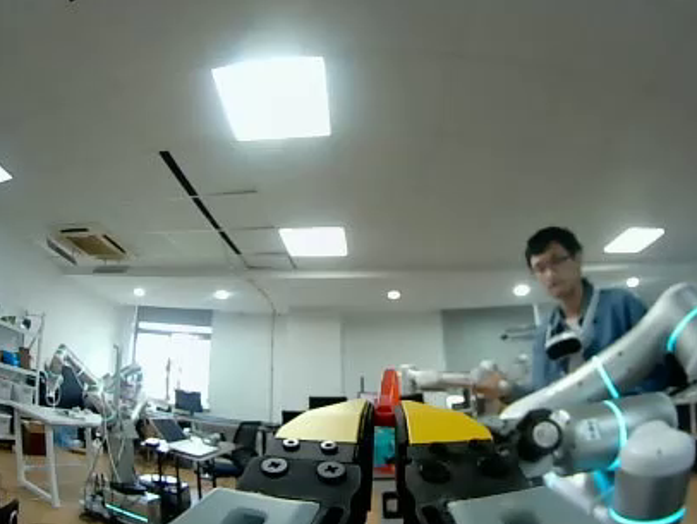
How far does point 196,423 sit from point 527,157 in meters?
5.324

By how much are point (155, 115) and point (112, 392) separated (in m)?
2.248

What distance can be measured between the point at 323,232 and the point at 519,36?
2.344 m

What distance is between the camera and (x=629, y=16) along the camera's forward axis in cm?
103.2

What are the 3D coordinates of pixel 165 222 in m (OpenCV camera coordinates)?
(-1.712, -0.346, 3.074)

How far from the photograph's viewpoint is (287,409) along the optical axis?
4822mm

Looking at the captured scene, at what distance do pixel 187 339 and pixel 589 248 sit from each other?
586.8cm

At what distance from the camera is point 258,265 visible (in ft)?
13.452

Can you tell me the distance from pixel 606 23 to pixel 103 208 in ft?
12.801

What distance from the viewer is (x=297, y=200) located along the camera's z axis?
2804mm

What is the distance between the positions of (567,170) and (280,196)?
2.225m

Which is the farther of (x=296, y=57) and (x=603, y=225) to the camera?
(x=603, y=225)

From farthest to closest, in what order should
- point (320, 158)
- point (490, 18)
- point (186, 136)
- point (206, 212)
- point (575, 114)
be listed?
point (206, 212), point (320, 158), point (186, 136), point (575, 114), point (490, 18)

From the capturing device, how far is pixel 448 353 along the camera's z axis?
16.013 ft

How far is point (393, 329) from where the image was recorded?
5048 millimetres

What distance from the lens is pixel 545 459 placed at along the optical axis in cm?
34.5

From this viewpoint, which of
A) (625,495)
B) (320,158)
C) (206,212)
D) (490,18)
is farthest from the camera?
(206,212)

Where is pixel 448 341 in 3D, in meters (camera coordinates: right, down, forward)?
(1.402, 1.132, 4.929)

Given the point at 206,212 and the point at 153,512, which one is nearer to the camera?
the point at 153,512

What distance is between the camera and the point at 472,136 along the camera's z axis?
2078 millimetres

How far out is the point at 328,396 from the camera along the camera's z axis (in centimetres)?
484.0

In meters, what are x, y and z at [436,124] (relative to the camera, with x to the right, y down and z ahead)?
(0.511, -0.813, 1.994)

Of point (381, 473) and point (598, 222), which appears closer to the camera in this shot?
point (381, 473)
